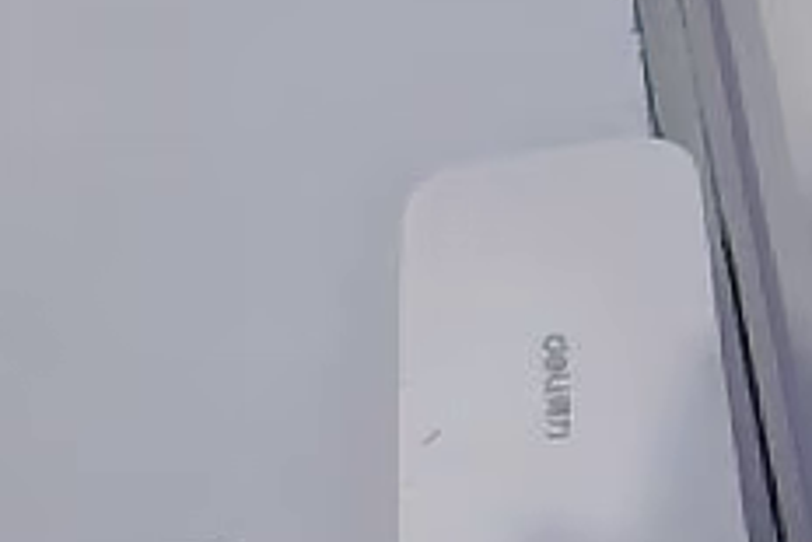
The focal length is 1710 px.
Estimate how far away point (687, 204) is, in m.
0.332
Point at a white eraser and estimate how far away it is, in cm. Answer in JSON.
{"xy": [568, 452], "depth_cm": 29.2}
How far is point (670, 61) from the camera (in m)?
0.383
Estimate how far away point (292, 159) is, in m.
0.380
